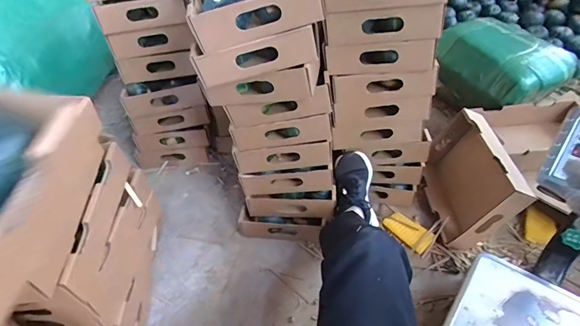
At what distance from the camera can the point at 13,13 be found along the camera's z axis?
3.444 feet

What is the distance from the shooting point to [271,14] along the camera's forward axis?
0.617 m

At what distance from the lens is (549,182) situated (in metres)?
0.688

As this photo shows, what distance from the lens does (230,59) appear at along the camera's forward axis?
0.654 m

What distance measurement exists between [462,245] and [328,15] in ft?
2.082

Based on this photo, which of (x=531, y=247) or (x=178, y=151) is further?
(x=178, y=151)

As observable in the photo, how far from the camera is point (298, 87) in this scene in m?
0.702

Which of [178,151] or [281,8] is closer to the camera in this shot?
[281,8]

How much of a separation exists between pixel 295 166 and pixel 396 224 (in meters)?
0.326

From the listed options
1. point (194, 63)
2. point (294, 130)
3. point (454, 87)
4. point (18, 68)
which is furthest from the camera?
point (454, 87)

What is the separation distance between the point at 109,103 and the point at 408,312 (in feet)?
4.288

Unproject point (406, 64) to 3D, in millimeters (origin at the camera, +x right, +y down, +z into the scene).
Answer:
(231, -196, 742)

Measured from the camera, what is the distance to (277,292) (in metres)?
0.870

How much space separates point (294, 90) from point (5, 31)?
86.1cm

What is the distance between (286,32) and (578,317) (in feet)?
2.523

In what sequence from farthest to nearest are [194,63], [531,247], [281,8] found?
[531,247] > [194,63] > [281,8]

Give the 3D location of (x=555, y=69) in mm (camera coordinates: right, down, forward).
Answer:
(778, -274, 1087)

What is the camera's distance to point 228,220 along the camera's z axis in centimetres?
101.8

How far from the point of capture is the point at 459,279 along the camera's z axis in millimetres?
876

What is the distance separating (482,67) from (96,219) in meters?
1.045

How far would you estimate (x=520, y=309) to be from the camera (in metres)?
0.731

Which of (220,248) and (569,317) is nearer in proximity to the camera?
(569,317)

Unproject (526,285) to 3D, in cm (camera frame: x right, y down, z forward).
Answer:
(49.2, 25.4, 76.3)
